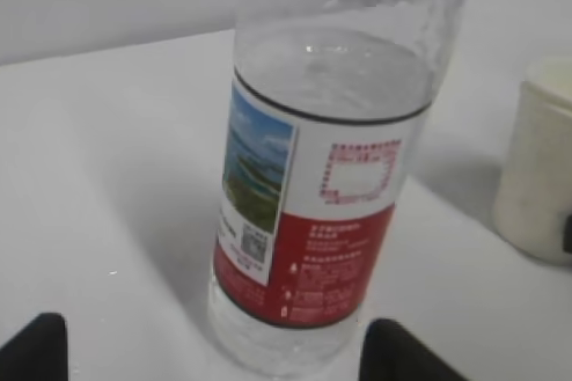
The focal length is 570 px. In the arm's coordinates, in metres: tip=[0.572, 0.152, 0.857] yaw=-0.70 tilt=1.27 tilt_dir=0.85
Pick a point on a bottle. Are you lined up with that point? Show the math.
Bottle: pixel (285, 271)
Where the gripper would land if lowered vertically: below the image
Error right in the image ≈ 0.024 m
Error up in the image ≈ 0.054 m
Image right, in the arm's axes = (cos(yaw), sin(yaw)) = (cos(-0.70), sin(-0.70)) = (0.765, -0.644)
Image up, in the arm's axes = (-sin(yaw), cos(yaw)) = (0.644, 0.765)
Move = error right × image right + error up × image up = 0.024 × (0.765, -0.644) + 0.054 × (0.644, 0.765) = (0.053, 0.026) m
New position = tip + move = (0.572, 0.152) + (0.053, 0.026) = (0.625, 0.178) m
Distance to move = √(0.053² + 0.026²) = 0.059 m
Lined up (within 0.02 m)? 0.059 ≥ 0.02, so no
